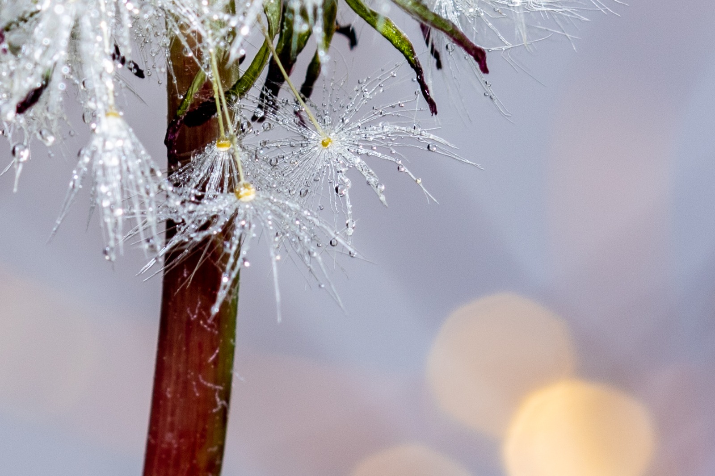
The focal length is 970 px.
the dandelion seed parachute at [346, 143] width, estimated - 1.1 cm
